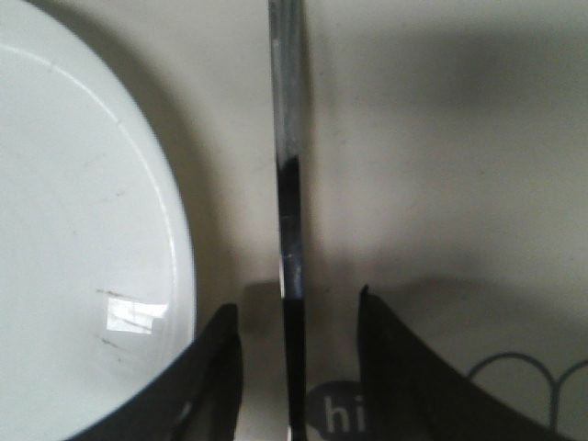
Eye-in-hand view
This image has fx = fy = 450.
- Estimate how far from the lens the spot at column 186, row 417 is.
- 2.7 inches
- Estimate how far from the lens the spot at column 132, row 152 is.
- 4.8 inches
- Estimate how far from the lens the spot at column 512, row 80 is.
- 4.8 inches
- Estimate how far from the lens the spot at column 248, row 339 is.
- 5.2 inches
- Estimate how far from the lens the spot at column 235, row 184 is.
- 5.2 inches
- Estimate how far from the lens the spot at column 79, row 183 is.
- 5.5 inches
